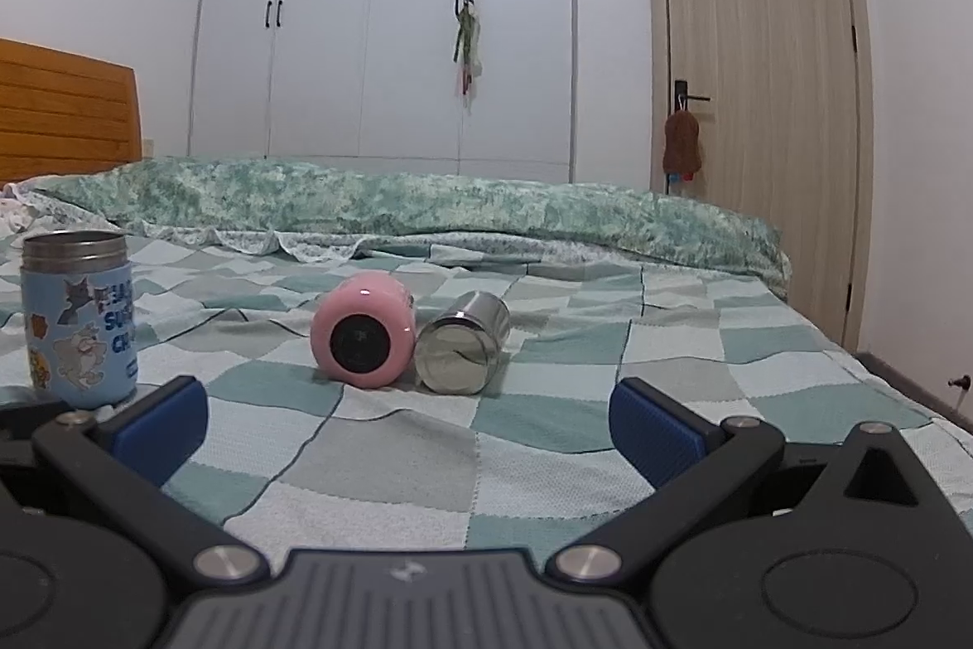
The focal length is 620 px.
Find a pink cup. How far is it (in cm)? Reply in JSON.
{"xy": [360, 335], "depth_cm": 45.8}
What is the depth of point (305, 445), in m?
0.339
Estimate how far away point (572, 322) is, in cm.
65.3
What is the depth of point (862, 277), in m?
1.946
